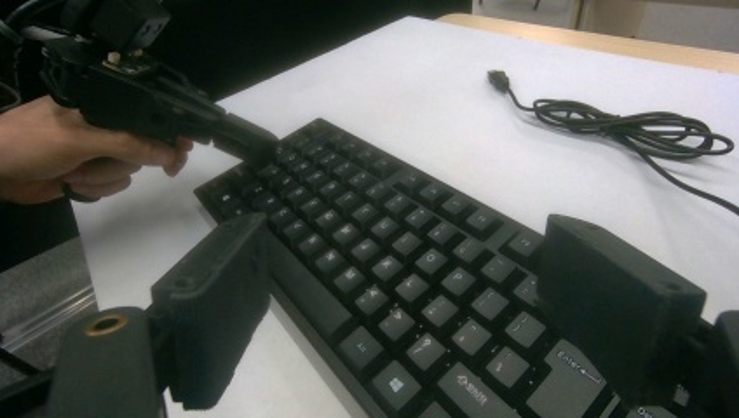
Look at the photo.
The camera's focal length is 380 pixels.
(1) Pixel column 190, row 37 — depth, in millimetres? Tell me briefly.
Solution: Maybe 460 millimeters.
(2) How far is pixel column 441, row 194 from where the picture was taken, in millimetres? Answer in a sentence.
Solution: It's roughly 237 millimeters from the lens.
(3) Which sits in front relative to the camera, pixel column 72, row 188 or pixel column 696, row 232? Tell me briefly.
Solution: pixel column 696, row 232
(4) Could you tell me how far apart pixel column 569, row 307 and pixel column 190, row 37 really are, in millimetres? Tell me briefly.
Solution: Estimated: 512 millimeters.
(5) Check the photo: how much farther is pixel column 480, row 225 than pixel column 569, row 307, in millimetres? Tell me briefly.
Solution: 125 millimeters.
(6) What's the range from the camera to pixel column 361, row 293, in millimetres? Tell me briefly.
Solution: 199 millimeters, roughly.
